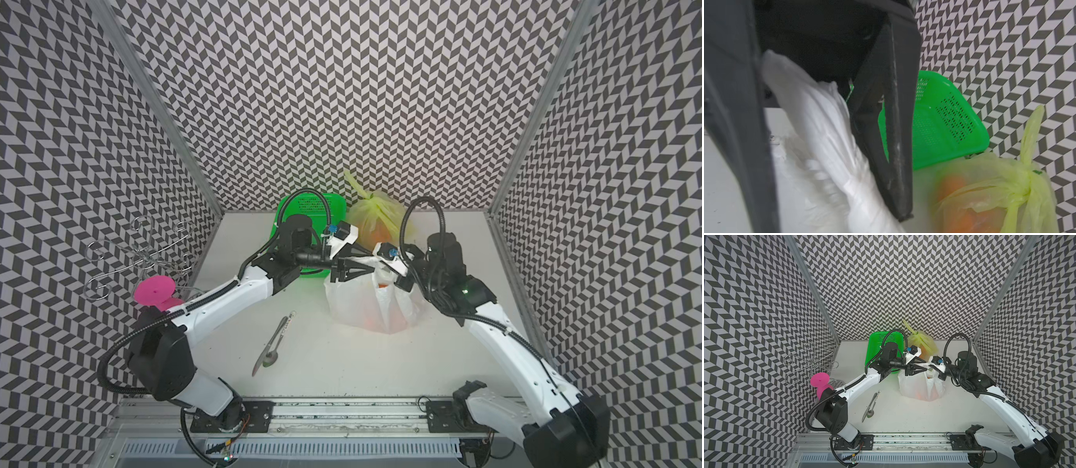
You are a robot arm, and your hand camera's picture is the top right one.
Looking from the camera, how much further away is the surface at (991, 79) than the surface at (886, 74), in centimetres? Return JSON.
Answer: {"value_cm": 45.2}
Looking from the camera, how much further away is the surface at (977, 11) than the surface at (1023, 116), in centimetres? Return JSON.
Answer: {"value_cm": 10.3}
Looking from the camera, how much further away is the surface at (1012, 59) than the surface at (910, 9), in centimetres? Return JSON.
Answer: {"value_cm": 39.8}
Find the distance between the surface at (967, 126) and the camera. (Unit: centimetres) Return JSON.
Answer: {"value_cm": 56.8}
